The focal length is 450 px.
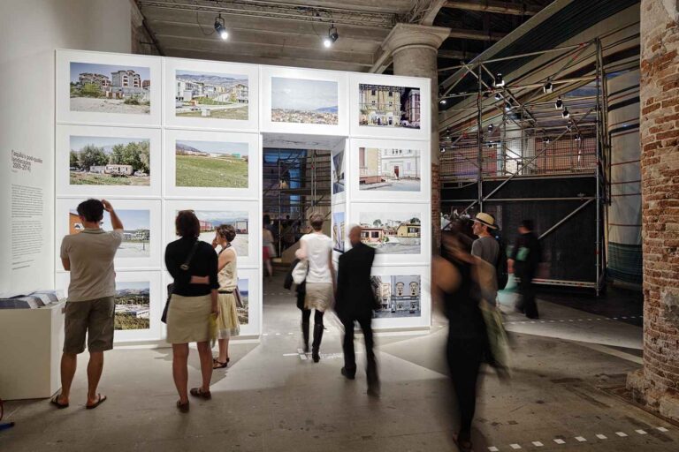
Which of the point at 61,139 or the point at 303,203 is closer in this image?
the point at 61,139

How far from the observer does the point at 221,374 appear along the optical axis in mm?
4457

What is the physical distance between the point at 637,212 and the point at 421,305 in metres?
6.43

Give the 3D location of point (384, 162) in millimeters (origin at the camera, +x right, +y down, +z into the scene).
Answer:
(606, -858, 6094)

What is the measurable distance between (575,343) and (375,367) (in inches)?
121

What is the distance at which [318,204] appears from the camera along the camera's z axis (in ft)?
51.8

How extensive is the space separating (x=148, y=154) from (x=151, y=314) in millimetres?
1917

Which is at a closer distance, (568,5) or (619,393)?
(619,393)

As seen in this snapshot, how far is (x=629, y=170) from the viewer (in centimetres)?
975

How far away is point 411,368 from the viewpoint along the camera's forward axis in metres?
4.64

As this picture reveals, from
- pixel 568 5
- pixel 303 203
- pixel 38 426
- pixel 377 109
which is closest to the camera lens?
pixel 38 426

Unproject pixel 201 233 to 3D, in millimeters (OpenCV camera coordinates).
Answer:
(-1683, 91, 5461)

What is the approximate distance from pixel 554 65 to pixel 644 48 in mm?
7725

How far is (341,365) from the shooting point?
15.5 feet

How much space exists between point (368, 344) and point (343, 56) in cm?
946

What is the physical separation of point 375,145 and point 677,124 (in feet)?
11.1

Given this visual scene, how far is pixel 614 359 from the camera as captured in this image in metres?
4.93

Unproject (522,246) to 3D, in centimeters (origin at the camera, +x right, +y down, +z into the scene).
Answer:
(282, 32, 689)

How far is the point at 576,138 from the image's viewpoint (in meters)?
16.2

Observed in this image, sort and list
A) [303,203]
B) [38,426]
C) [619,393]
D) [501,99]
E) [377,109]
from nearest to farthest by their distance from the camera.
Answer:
[38,426] → [619,393] → [377,109] → [501,99] → [303,203]

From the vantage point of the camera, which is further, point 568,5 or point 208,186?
point 568,5

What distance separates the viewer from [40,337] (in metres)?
3.72

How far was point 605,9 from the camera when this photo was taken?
8.02 meters
